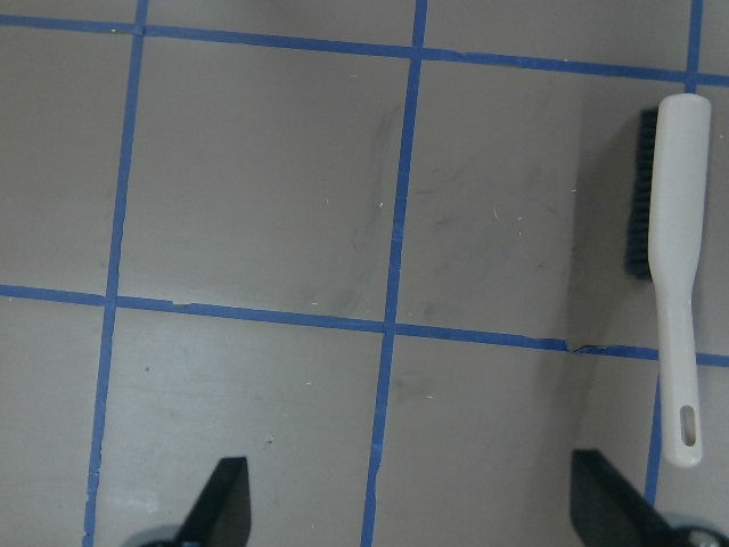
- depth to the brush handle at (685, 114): 39.8 cm
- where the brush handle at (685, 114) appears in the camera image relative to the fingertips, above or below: above
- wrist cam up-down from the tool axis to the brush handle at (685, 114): 15.4 cm up
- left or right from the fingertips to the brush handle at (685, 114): right
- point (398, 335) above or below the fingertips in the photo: above
